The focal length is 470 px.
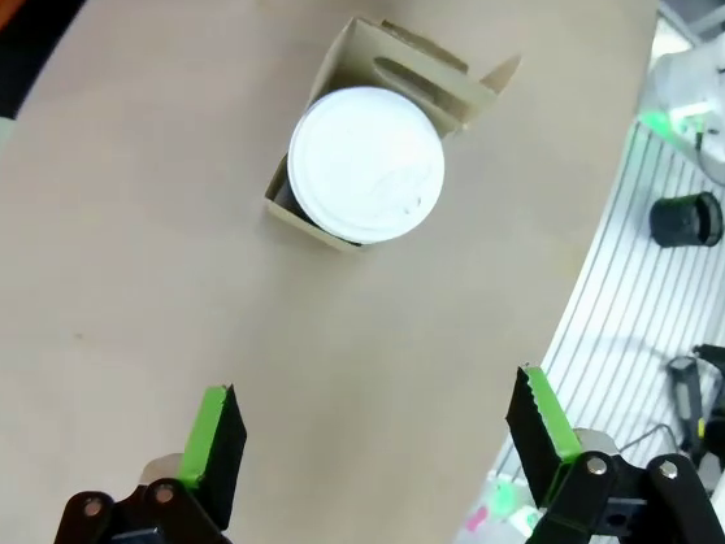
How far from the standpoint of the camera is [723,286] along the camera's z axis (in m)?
0.68

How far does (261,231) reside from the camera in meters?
0.42

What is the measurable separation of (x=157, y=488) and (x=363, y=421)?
360mm

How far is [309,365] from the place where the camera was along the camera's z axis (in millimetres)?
431

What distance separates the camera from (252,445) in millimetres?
423

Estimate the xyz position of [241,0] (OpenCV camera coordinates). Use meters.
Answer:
(-0.123, -0.279, 0.417)

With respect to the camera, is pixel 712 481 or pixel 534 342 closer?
pixel 534 342

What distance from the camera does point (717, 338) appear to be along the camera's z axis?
0.68 m

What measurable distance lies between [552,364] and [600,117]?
1.127 ft

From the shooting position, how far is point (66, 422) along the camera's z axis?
1.290 ft

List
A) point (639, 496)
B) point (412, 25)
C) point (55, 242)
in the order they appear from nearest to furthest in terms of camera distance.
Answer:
point (639, 496) → point (55, 242) → point (412, 25)

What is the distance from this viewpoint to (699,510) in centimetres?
7.0

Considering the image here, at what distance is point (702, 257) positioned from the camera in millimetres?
676

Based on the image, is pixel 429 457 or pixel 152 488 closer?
pixel 152 488

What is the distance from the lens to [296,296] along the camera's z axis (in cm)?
42.9

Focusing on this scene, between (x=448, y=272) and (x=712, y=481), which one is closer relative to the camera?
(x=448, y=272)

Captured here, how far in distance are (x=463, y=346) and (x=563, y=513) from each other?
38.4cm

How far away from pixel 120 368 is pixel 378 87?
34.5cm

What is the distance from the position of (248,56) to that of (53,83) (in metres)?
0.21

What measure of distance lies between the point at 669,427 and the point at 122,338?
2.717 ft

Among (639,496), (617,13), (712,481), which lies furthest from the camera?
(712,481)

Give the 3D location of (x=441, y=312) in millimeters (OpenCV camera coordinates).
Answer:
(76, 39, 450)

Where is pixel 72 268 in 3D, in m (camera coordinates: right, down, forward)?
(-0.280, -0.004, 0.395)
